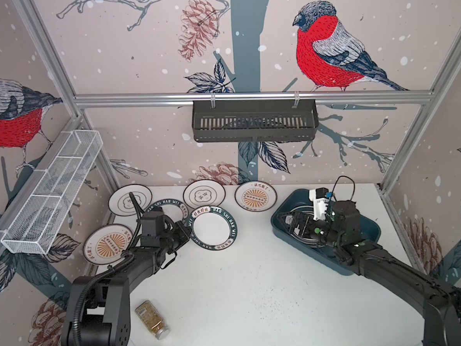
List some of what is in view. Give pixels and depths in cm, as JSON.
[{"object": "black hanging wire basket", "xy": [212, 121], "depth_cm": 95.3}, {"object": "aluminium horizontal frame bar", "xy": [78, 98], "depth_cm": 93.5}, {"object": "spice jar with granules", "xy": [148, 313], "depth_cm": 83.3}]
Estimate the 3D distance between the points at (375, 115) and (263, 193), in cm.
50.7
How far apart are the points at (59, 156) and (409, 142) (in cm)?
120.1
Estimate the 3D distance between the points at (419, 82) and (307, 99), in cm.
37.4
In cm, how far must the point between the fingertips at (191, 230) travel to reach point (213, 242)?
8.6
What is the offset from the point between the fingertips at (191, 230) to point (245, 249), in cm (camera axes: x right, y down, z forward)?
18.6, 7.2, 7.3
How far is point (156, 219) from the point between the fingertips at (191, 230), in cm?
22.3
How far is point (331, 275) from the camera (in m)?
0.963
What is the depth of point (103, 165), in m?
1.140
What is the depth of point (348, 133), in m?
1.080
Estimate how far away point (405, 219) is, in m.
1.127
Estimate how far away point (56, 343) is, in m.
0.869
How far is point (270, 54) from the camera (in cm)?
87.6
